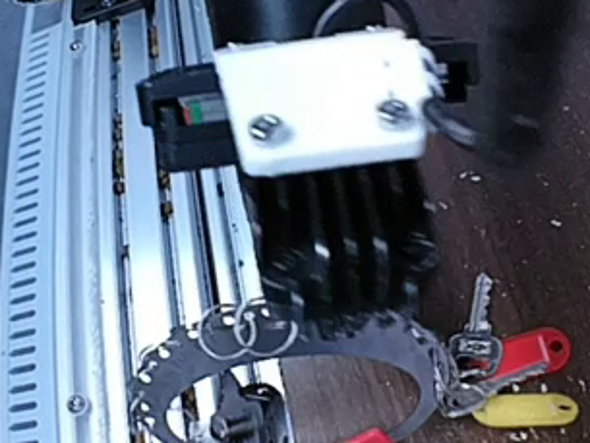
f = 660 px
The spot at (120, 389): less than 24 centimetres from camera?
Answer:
no
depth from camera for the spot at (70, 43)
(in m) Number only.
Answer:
0.473
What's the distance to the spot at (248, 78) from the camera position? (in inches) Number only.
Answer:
5.5
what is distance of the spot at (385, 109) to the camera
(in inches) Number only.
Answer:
5.1
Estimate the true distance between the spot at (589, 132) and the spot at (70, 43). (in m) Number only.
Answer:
0.373
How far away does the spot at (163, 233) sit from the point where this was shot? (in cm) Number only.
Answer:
37.1
